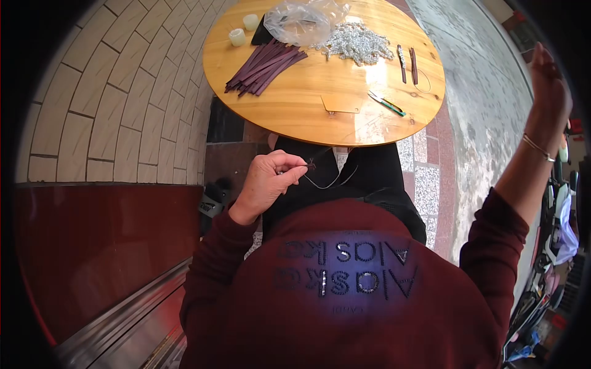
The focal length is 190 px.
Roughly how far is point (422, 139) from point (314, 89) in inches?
34.22

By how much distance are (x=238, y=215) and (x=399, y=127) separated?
1.317 ft

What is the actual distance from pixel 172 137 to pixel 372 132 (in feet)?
2.312

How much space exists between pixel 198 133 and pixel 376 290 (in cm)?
96.3

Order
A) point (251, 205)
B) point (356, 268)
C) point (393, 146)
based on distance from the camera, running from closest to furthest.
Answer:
point (356, 268) → point (251, 205) → point (393, 146)

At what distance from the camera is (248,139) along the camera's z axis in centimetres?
88.1

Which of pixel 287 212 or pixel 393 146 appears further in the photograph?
pixel 393 146

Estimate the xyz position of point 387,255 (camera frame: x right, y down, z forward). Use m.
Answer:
(0.100, 0.062, 0.204)

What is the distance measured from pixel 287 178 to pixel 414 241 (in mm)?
196

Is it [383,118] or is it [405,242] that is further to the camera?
[383,118]

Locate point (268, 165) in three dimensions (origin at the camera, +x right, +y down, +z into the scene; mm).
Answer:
(-49, -53, 260)

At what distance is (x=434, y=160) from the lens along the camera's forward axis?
3.024ft

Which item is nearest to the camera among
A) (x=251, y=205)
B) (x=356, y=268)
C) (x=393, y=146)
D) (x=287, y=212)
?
(x=356, y=268)

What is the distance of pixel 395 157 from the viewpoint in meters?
0.477

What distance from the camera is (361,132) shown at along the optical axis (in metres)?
0.383

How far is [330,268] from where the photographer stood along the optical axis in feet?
0.678

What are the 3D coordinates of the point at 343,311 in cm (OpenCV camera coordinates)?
(4.2, 11.3, 17.0)

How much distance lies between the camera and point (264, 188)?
25.8 cm

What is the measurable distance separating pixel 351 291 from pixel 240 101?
1.403ft

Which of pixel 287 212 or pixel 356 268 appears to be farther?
pixel 287 212

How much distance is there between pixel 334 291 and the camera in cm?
18.7

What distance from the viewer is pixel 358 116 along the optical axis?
0.382 metres

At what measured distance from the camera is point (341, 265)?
0.209 m
